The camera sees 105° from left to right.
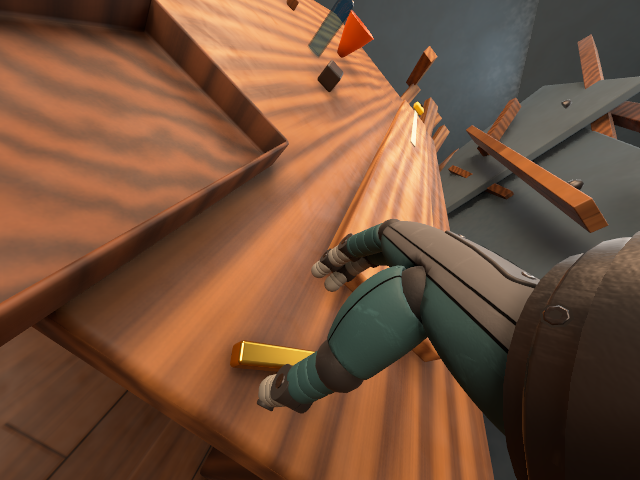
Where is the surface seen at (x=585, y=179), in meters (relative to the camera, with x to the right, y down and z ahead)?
(1.232, -0.281, 1.147)

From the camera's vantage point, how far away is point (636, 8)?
2.06 m

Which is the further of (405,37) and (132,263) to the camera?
(405,37)

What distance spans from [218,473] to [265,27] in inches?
41.10

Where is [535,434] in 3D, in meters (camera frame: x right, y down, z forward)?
(0.031, 0.028, 0.035)

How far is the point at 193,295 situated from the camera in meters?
0.18

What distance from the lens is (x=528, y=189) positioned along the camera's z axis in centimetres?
138.0

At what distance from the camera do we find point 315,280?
0.27 metres

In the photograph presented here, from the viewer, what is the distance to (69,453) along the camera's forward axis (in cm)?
54.4

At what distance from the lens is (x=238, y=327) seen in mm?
188

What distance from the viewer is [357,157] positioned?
1.769ft

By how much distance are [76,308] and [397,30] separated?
11.374 feet

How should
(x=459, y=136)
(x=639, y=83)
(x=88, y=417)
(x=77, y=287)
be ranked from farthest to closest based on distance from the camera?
1. (x=459, y=136)
2. (x=639, y=83)
3. (x=88, y=417)
4. (x=77, y=287)

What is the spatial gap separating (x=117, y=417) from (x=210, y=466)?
26.6 centimetres

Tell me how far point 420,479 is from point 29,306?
0.32 metres

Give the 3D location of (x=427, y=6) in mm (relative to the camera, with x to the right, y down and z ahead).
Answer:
(1059, -2301, 2436)

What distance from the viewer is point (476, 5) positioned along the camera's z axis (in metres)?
2.33

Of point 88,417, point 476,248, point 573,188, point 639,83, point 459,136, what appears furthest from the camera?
point 459,136

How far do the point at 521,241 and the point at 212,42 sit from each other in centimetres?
138.8

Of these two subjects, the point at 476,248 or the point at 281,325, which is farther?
the point at 281,325

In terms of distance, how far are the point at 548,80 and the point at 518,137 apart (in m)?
1.49

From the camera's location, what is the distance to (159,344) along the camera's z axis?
0.15m

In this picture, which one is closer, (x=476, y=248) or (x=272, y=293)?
(x=476, y=248)
